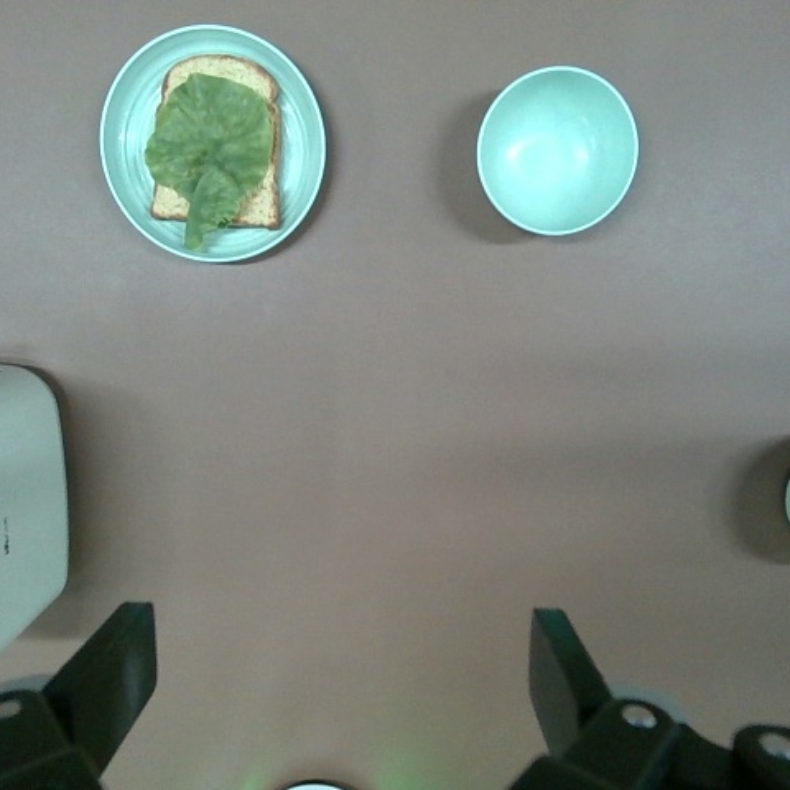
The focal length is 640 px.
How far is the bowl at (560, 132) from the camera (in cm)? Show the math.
Actual span ≈ 13.6 cm
Opposite edges: (557, 66), (557, 234)
Span in pixels = 234 - 66 = 168 px
Depth = focal length × actual span / span in pixels = 640 × 13.6 / 168 = 51.8 cm
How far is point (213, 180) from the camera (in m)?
0.549
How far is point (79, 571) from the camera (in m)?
0.661
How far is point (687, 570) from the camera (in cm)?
65.9
